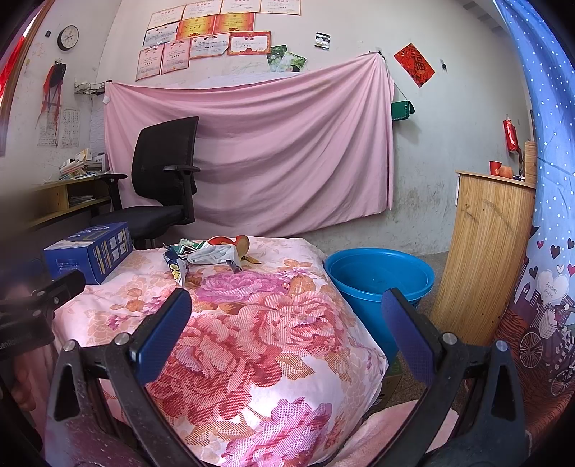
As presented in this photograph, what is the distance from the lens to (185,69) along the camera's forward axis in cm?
104.8

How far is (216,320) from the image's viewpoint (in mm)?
227

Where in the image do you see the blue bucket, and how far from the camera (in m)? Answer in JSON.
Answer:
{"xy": [377, 273], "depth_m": 0.586}

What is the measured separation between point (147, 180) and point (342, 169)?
115.0cm

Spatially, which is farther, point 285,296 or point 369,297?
point 369,297

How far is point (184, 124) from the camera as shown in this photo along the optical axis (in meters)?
1.02

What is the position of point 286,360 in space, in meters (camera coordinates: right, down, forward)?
(0.003, 0.114, 0.167)

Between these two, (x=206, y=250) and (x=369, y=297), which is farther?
(x=206, y=250)

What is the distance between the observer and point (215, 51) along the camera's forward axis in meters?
1.04

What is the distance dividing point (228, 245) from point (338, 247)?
117.9cm

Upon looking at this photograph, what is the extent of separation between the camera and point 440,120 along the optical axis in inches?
51.30

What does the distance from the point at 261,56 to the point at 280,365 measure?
1530 millimetres

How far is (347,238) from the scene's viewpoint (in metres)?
1.47

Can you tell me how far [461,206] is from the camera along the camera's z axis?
0.69 meters

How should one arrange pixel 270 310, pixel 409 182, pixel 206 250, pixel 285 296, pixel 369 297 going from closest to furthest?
1. pixel 270 310
2. pixel 285 296
3. pixel 369 297
4. pixel 206 250
5. pixel 409 182

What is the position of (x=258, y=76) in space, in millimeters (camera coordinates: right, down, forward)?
(-158, -935, 1122)

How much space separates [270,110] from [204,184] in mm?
578

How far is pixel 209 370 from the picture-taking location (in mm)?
153
